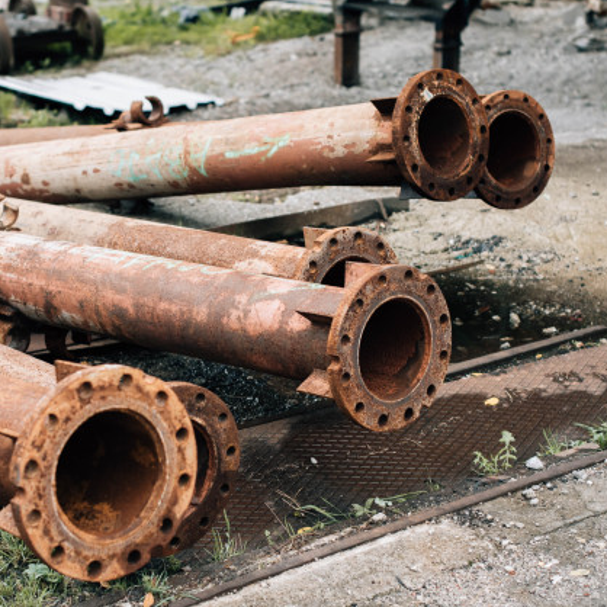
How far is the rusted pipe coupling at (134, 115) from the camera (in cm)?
528.5
